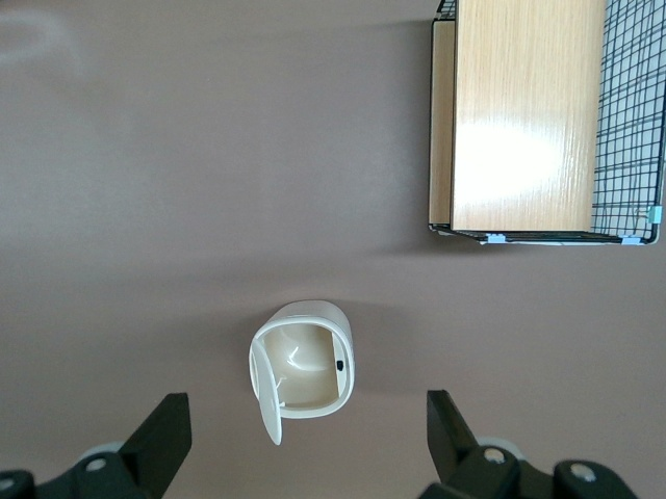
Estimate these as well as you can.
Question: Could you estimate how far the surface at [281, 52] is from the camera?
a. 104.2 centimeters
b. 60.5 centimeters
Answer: b

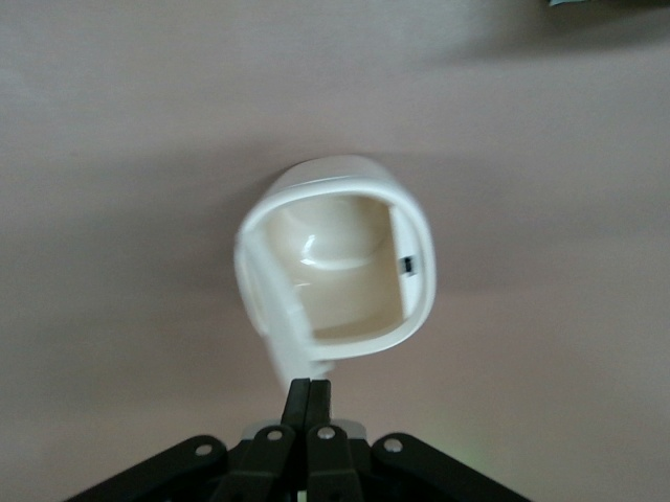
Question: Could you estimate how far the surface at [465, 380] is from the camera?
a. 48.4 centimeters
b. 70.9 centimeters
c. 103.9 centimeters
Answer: a

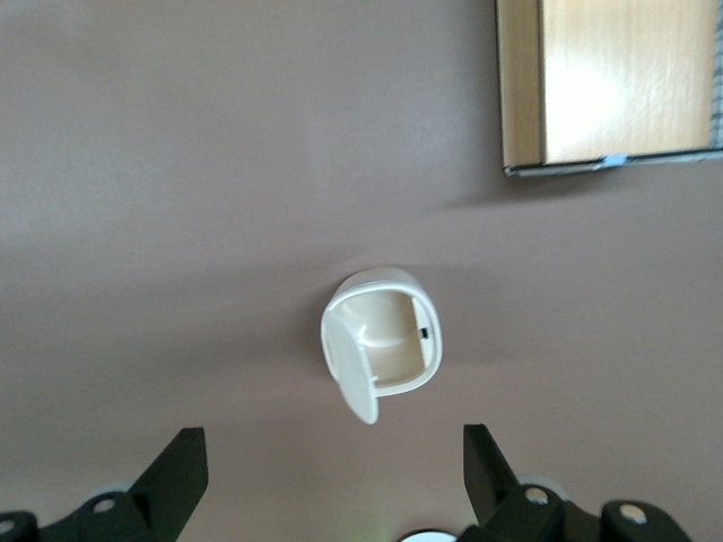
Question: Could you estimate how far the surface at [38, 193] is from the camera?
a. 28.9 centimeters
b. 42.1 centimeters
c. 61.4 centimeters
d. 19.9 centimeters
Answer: c

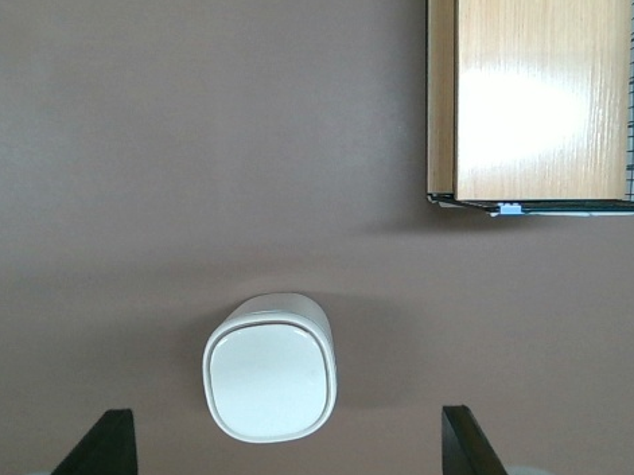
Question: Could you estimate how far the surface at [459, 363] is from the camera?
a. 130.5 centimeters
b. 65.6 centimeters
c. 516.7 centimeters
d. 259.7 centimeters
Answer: b

